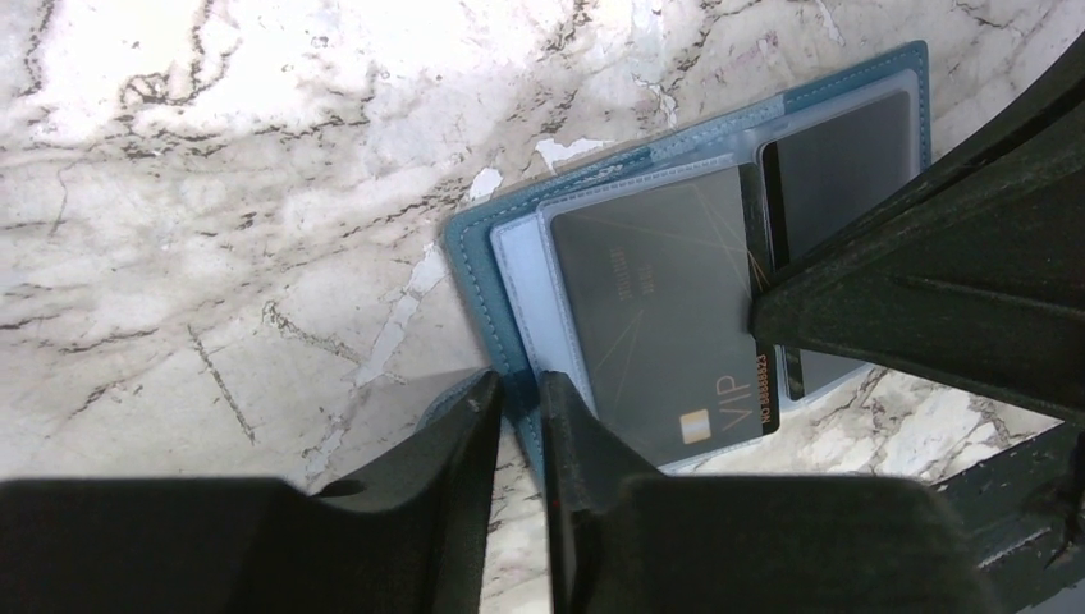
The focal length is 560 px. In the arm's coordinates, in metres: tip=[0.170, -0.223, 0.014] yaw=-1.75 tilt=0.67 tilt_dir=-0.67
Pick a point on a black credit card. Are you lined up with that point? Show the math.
Black credit card: pixel (660, 248)
Where the gripper would land if lowered vertically: (518, 380)
Error right in the picture ≈ 0.037 m
Error up in the picture ≈ 0.036 m
Picture right, in the arm's axes = (cos(yaw), sin(yaw)) = (cos(-1.75), sin(-1.75)) = (-0.178, -0.984)
Picture up, in the arm's axes = (-sin(yaw), cos(yaw)) = (0.984, -0.178)
Move = error right · picture right + error up · picture up = 0.037 · (-0.178, -0.984) + 0.036 · (0.984, -0.178) = (0.029, -0.043) m
New position = tip + move = (0.170, -0.223) + (0.029, -0.043) = (0.199, -0.266) m
Distance to move = √(0.029² + (-0.043)²) = 0.052 m
Lined up (within 0.02 m)? 0.052 ≥ 0.02, so no
